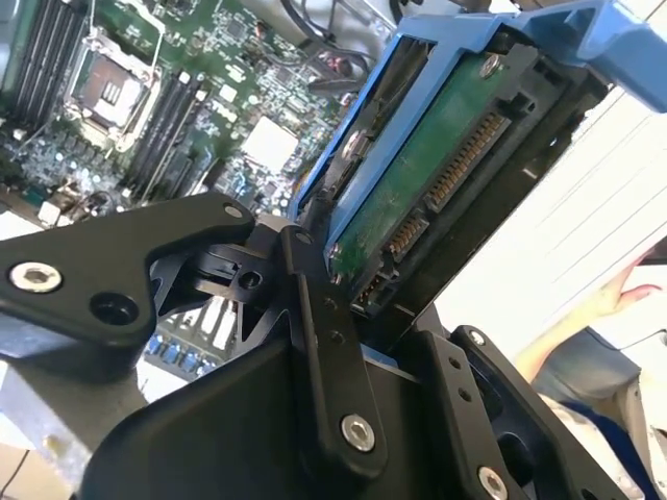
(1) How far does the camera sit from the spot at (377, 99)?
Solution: 0.155 metres
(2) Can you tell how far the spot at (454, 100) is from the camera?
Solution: 0.102 metres
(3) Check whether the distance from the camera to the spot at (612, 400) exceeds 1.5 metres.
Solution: nope
